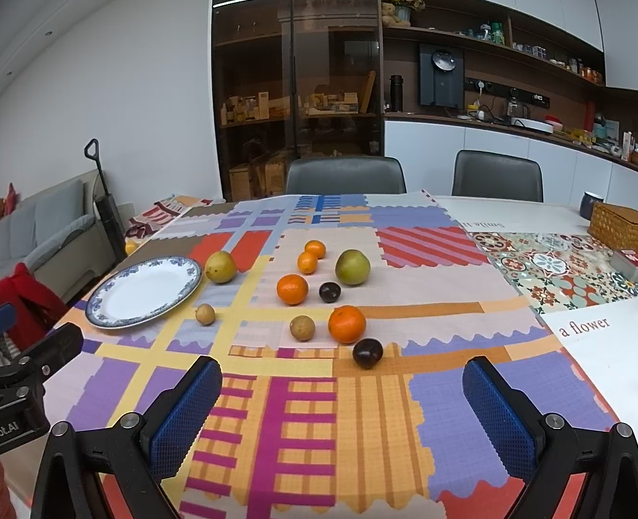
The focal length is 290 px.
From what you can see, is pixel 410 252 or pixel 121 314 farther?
pixel 410 252

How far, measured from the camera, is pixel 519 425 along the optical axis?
5.7 cm

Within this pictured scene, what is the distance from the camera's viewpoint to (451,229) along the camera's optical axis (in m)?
0.568

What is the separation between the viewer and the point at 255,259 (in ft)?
1.620

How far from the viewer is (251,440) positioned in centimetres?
20.3

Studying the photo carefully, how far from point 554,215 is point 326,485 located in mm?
908

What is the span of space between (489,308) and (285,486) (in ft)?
1.027

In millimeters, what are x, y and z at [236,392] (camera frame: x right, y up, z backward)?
(-80, -124, -250)

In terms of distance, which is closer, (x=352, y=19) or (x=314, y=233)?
(x=314, y=233)

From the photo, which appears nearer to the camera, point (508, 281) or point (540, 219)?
point (508, 281)

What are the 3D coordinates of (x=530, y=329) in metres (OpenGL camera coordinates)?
(0.256, -0.084, -0.282)

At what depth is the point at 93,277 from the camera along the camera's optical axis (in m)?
1.725

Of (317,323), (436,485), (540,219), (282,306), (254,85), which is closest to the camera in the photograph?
(436,485)

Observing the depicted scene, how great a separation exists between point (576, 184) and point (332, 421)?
1.829 meters

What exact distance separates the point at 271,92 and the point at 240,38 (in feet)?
1.164

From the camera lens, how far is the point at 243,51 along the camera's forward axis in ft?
3.947

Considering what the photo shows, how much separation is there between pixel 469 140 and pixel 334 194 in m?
0.799

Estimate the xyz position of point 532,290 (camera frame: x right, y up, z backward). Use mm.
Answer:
(320, -45, -354)

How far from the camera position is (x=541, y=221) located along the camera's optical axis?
61.7cm

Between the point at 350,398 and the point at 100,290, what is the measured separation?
1.481 feet

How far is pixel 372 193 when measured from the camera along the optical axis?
0.833 metres

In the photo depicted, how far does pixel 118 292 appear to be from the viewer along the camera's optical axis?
417mm

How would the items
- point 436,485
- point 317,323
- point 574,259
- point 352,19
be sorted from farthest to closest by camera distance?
point 352,19 > point 574,259 > point 317,323 > point 436,485
